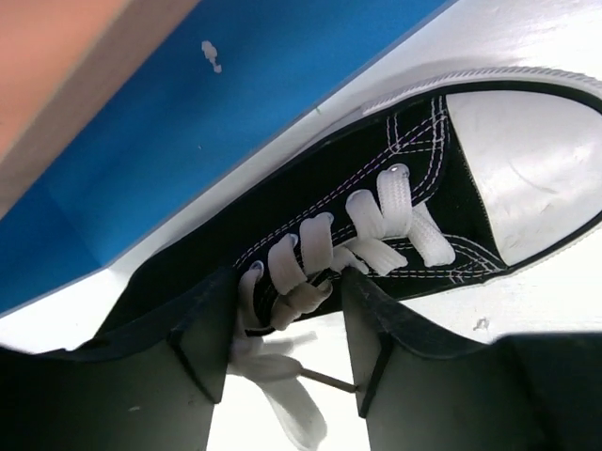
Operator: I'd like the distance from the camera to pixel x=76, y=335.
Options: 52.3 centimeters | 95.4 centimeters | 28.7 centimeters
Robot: 28.7 centimeters
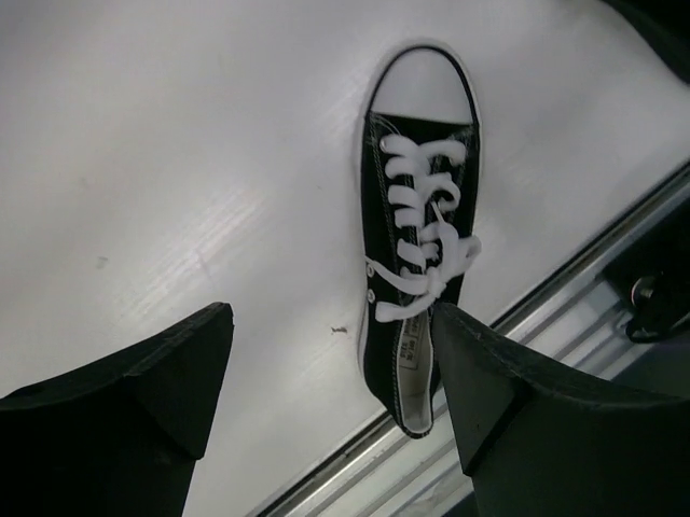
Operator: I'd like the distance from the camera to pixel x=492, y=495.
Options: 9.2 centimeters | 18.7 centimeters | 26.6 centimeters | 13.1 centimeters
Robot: 9.2 centimeters
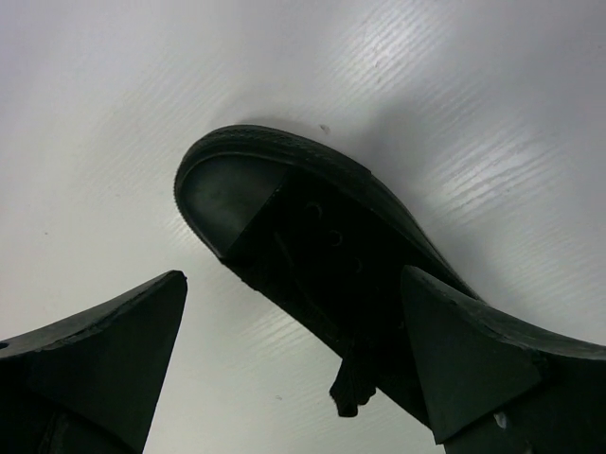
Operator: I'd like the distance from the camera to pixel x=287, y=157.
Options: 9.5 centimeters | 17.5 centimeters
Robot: 17.5 centimeters
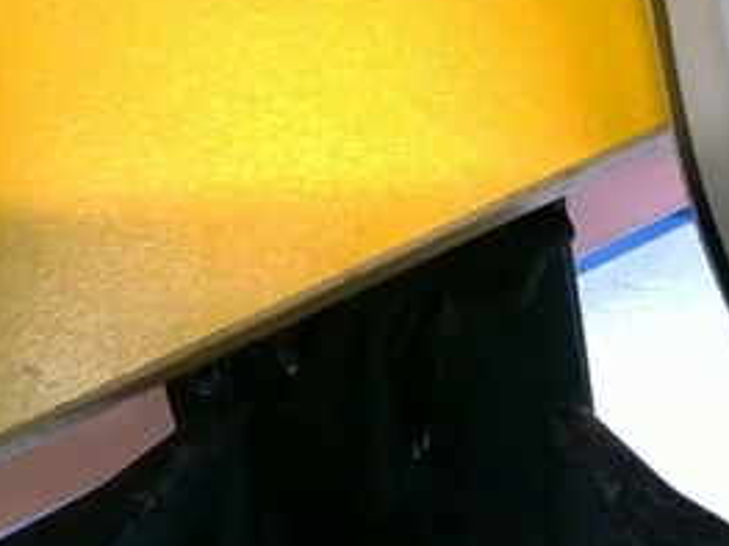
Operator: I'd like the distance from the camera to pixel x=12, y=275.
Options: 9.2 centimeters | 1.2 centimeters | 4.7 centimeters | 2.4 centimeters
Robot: 9.2 centimeters
